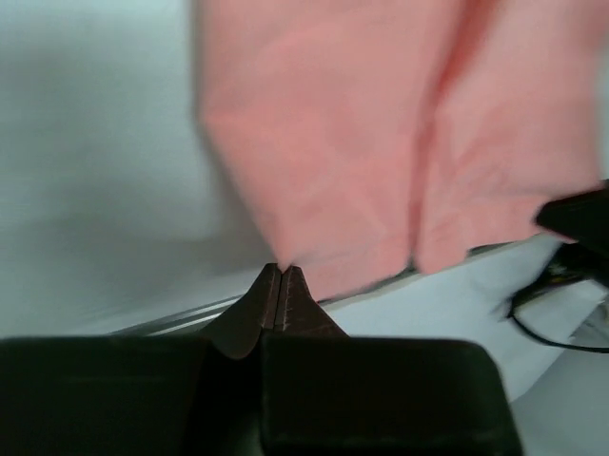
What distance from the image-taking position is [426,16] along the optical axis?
159 mm

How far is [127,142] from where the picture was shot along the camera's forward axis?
0.13 meters

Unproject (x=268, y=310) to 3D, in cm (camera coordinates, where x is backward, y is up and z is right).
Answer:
(-9.7, -2.0, -0.7)

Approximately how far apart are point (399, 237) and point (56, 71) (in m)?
0.20

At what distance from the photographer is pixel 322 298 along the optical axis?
240 millimetres

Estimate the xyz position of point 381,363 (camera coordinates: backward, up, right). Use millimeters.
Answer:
(-33, -12, 7)

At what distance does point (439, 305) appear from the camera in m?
0.34

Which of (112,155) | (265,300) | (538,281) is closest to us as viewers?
(265,300)

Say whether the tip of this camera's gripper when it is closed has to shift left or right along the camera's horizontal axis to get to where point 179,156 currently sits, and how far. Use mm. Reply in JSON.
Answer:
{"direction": "left", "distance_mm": 41}

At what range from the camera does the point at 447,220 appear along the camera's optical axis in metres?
0.26

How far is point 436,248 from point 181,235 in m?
0.18

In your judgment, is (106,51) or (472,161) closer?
(106,51)

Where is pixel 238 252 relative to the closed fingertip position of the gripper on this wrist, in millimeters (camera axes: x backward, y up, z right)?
(-42, 6, -25)

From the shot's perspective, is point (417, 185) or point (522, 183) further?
point (522, 183)

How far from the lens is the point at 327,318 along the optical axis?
0.296 ft

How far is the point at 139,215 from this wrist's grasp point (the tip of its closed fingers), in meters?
0.06

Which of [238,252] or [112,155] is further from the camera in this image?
[238,252]

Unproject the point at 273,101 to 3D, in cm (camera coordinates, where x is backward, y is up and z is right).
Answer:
(-14.9, 5.2, -0.9)

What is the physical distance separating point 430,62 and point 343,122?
51 millimetres

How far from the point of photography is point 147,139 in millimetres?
137

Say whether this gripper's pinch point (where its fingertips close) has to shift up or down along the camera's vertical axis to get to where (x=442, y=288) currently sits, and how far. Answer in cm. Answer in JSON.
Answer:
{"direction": "down", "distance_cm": 3.3}

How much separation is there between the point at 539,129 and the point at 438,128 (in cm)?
9.4

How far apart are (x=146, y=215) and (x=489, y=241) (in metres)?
0.25

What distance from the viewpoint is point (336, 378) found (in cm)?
3.2

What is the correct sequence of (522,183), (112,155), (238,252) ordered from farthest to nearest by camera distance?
(522,183) → (238,252) → (112,155)

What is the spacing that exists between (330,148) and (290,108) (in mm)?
31

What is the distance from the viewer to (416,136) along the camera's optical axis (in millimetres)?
201
